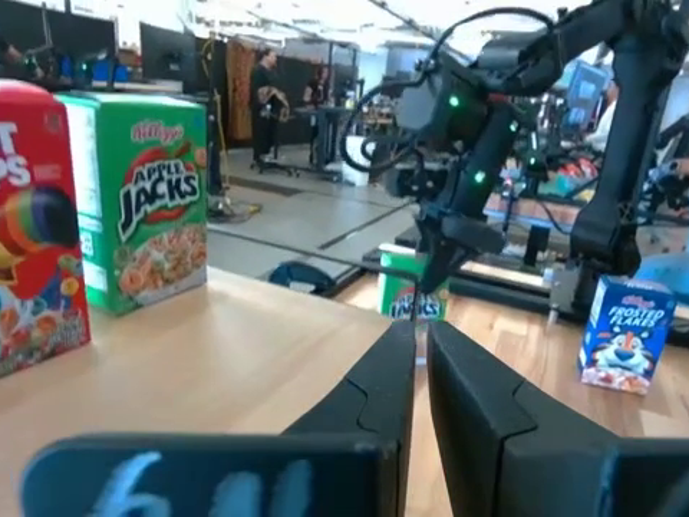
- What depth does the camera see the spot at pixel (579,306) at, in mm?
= 683
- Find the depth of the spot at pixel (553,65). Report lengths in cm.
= 44.5
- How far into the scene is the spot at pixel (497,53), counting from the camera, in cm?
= 45.9
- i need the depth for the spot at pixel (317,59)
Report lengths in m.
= 5.534
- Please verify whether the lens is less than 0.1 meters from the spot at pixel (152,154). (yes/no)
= No
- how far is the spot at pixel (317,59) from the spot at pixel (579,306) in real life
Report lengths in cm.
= 546.1
